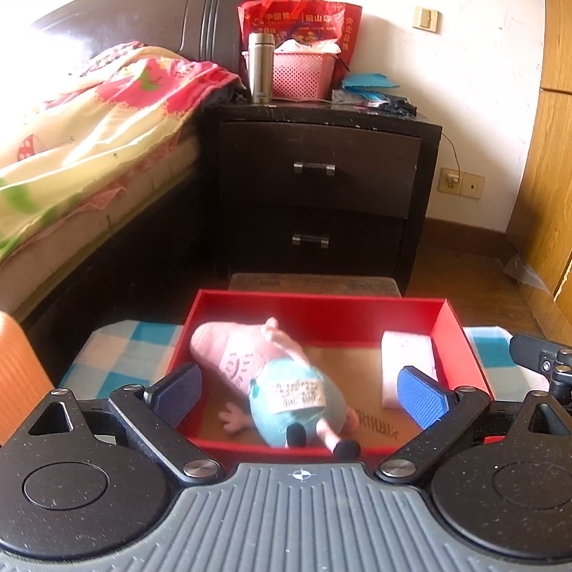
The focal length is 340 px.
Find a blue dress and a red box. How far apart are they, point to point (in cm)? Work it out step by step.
Blue dress: at (288, 393), depth ≈ 24.1 cm
Red box: at (318, 320), depth ≈ 36.9 cm
Difference in the image plane ≈ 5.3 cm
Depth difference = 36.9 - 24.1 = 12.8 cm
Distance = √(difference in the image plane² + depth difference²) = √(5.3² + 12.8²) = 13.9 cm
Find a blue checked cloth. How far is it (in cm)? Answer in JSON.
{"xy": [124, 352], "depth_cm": 35.4}
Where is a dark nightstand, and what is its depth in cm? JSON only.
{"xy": [318, 187], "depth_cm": 72.5}
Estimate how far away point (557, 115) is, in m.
0.671
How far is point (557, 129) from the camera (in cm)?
69.1
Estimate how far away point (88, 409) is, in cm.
7.8
